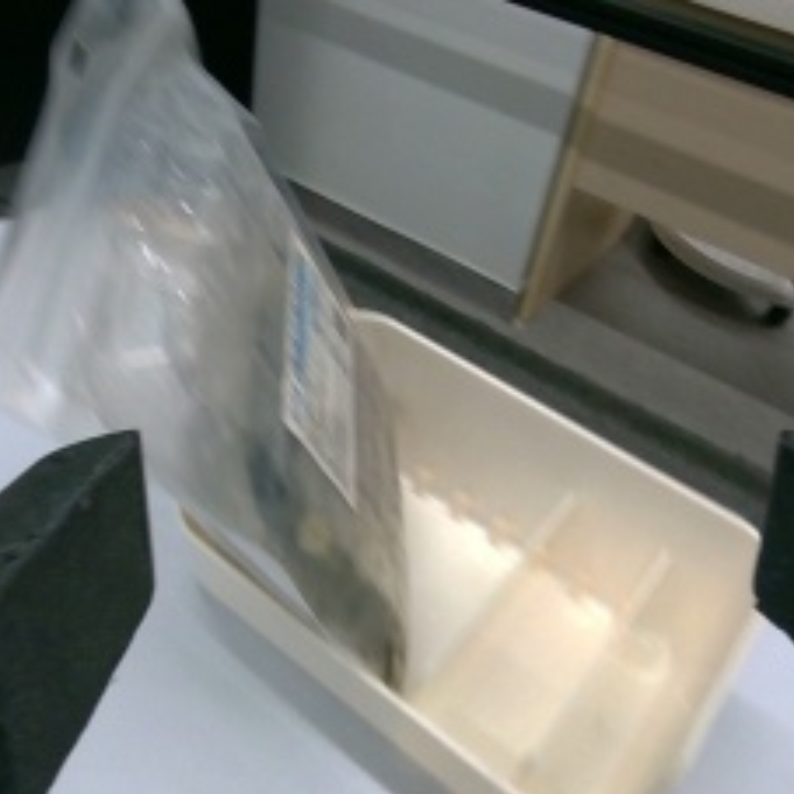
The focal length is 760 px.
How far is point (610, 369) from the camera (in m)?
1.57
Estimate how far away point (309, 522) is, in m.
0.26
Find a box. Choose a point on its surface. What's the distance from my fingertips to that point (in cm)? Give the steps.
Where the fingertips would meet: at (450, 477), depth ≈ 11.2 cm
Box: at (578, 568), depth ≈ 38.0 cm
Forward = object depth - fingertip depth = 38.0 - 11.2 = 26.8 cm
Right of the fingertips ≈ 8.6 cm
Down from the fingertips ≈ 6.6 cm
Distance = sqrt(forward^2 + right^2 + down^2) = sqrt(26.8^2 + 8.6^2 + 6.6^2) = 28.9 cm
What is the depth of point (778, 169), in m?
1.22
